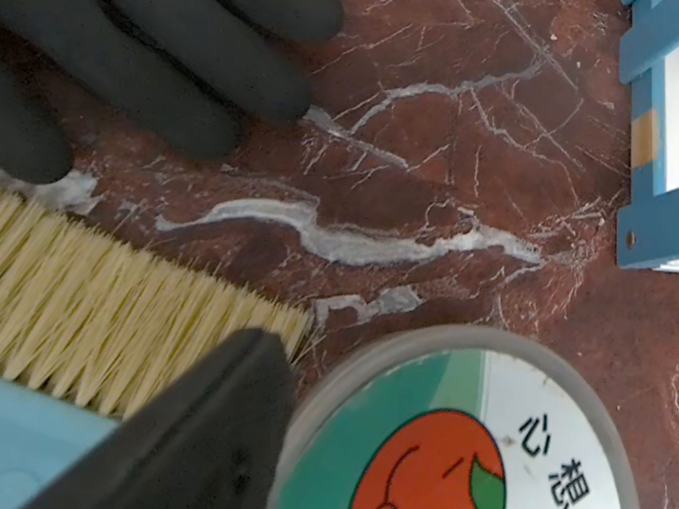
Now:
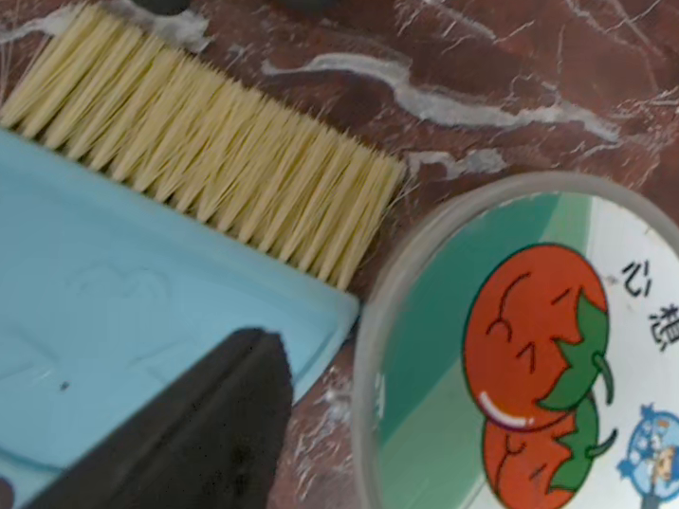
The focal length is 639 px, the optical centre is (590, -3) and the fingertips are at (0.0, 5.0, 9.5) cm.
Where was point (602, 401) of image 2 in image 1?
out of view
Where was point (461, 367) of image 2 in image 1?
out of view
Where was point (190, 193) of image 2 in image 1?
[68, 375]
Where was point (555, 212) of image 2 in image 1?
[445, 374]
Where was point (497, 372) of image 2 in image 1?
out of view
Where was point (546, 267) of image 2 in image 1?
[436, 437]
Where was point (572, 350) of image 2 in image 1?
out of view
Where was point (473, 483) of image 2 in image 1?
out of view
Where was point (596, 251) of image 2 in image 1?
[491, 411]
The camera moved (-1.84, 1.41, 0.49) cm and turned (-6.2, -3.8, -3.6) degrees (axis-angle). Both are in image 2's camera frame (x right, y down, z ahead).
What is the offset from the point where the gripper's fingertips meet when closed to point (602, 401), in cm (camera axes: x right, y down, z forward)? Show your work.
In image 1: out of view, so can't triangulate
Depth by eye: about 13.6 cm
Right of the camera: about 0.3 cm
Down from the camera: about 8.1 cm
Offset = (right, down, depth) - fingertips = (0.3, 8.1, 13.6) - (0.0, 5.0, 9.5) = (0.3, 3.1, 4.1) cm
Between the fingers? no
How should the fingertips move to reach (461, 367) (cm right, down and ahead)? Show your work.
In image 1: out of view, so can't triangulate
Depth by eye: about 12.9 cm
Right of the camera: about -2.6 cm
Down from the camera: about 7.0 cm
Offset = (right, down, depth) - fingertips = (-2.6, 7.0, 12.9) - (0.0, 5.0, 9.5) = (-2.6, 2.0, 3.4) cm
Between the fingers? no
